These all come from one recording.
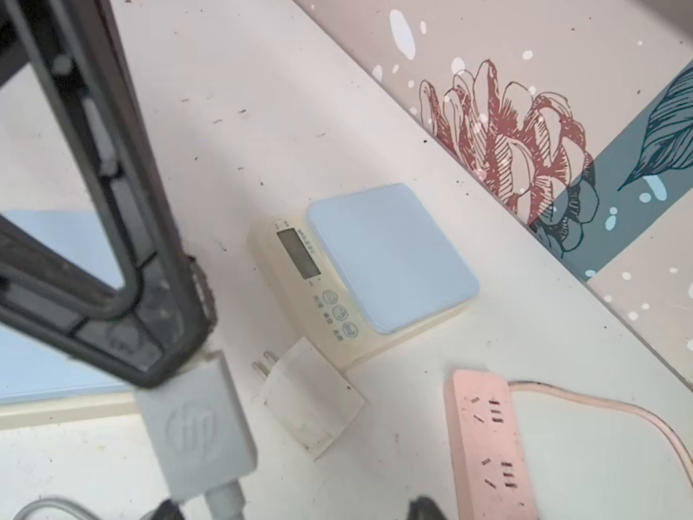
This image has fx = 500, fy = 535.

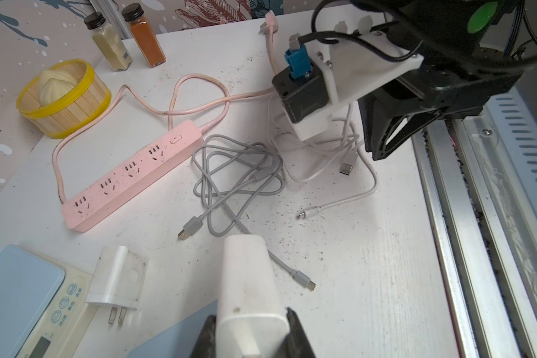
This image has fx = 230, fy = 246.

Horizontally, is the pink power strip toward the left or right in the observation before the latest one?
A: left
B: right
B: right
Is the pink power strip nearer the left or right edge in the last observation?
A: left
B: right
A: left
